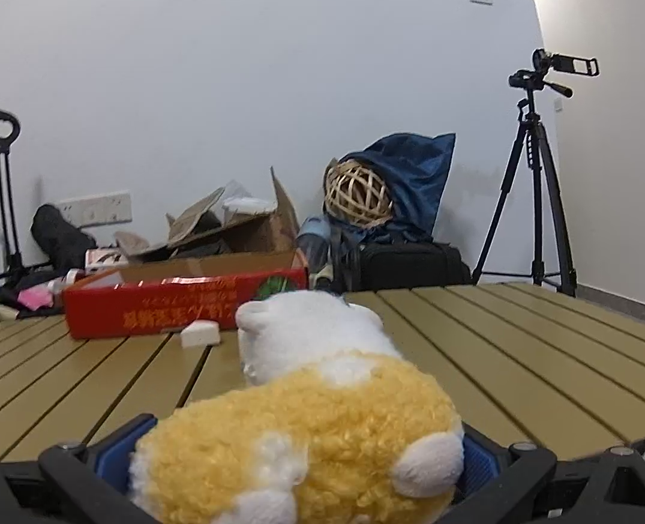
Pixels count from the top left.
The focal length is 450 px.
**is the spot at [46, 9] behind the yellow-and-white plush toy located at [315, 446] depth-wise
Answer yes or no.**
Yes.

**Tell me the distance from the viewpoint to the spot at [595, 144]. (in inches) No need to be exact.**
89

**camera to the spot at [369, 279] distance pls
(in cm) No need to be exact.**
93

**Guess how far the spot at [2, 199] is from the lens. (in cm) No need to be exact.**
97

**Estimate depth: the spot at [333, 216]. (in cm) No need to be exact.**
121

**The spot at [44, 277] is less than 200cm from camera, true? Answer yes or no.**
Yes.

